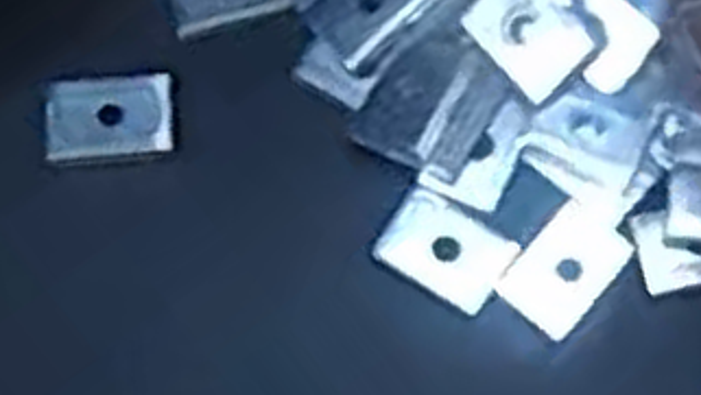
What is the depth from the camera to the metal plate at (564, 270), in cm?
35.0
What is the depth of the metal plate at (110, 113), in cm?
35.8
